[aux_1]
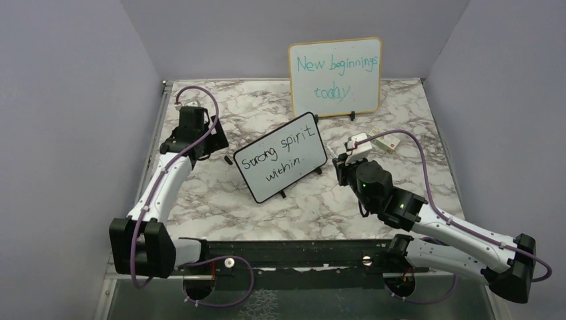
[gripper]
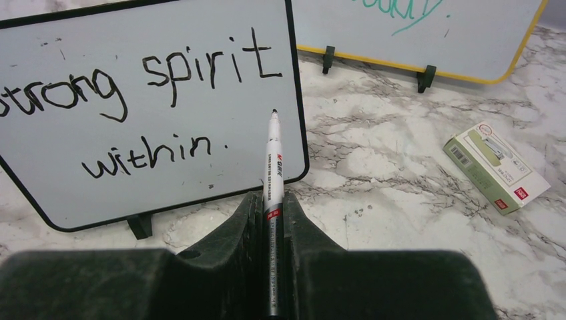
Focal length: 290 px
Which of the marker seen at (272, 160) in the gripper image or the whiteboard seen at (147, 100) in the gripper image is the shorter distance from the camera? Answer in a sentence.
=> It looks like the marker is nearer.
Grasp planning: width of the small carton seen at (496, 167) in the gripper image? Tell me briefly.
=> roughly 2.5 inches
